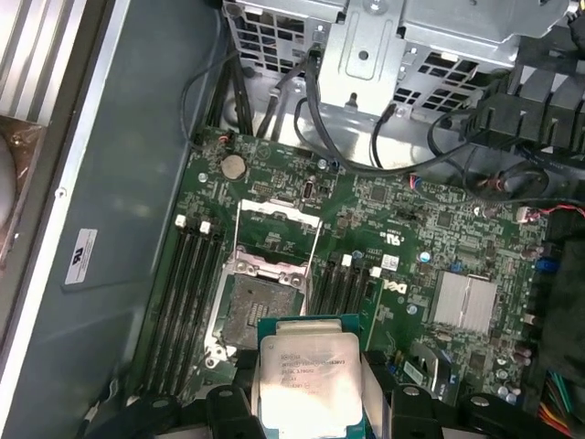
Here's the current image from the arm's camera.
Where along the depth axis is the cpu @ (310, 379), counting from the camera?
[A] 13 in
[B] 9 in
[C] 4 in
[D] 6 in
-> [D]
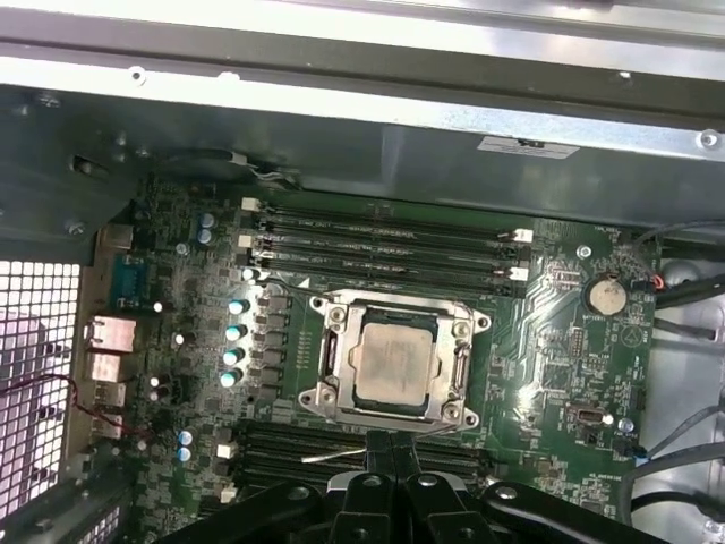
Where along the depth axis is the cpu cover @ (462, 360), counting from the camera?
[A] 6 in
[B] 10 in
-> [B]
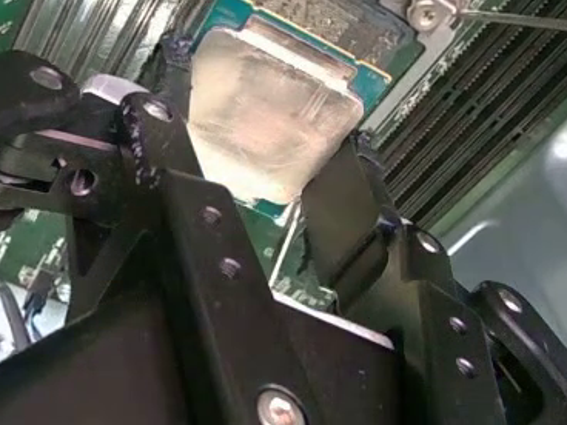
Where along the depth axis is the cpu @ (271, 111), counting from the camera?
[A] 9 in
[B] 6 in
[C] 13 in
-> [B]
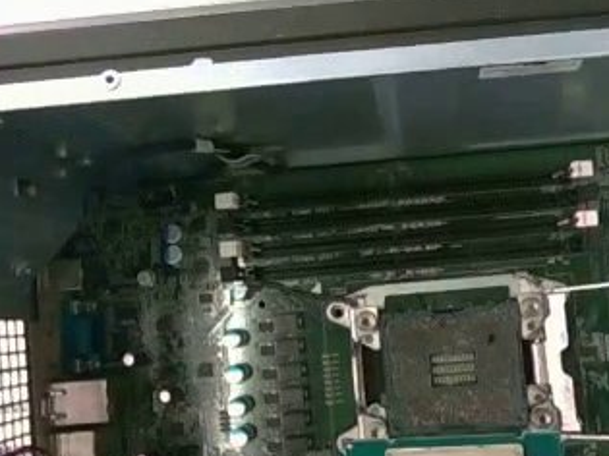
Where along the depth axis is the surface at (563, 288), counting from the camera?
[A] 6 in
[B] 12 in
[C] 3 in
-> [B]
